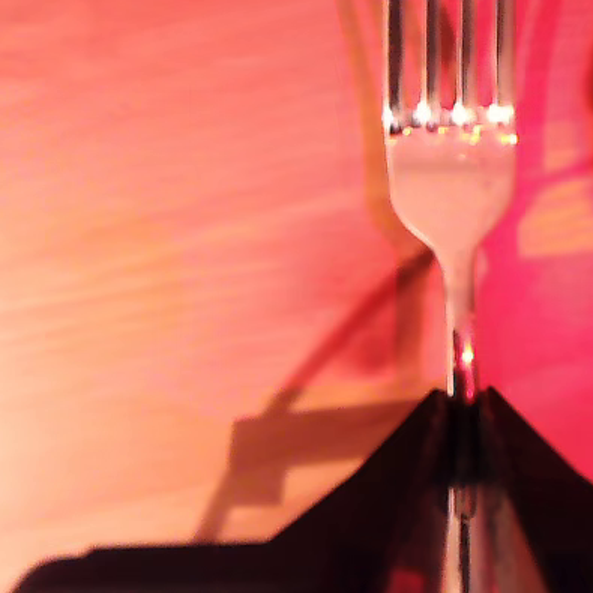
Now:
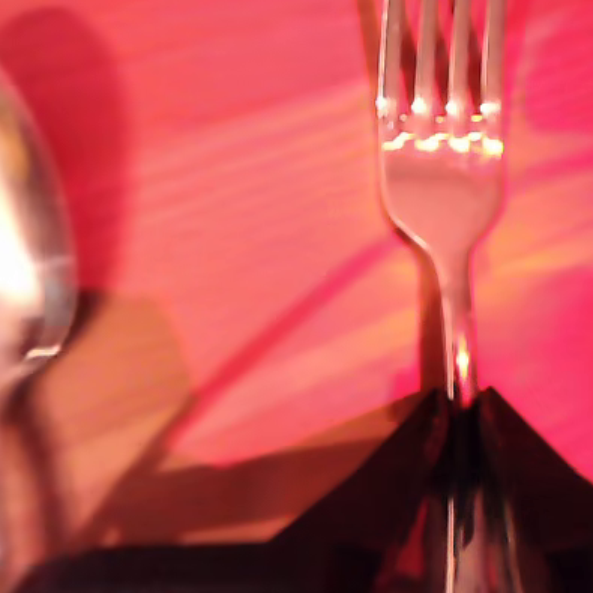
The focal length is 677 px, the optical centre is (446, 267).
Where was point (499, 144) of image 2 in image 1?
moved
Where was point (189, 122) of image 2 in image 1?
out of view
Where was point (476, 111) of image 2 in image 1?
moved
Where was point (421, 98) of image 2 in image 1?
moved
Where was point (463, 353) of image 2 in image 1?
moved
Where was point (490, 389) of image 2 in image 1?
on the gripper
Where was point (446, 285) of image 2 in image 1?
moved
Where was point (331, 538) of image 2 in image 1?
on the gripper
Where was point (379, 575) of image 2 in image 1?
on the gripper
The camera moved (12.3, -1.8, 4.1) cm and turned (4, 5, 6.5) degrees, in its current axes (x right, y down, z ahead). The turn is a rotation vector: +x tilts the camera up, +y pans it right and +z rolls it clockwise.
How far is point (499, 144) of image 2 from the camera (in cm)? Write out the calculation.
Match in image 1: it moved, so can't triangulate
Depth ≈ 14.3 cm
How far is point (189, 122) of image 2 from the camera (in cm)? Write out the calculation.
Match in image 1: out of view, so can't triangulate
Depth ≈ 13.4 cm
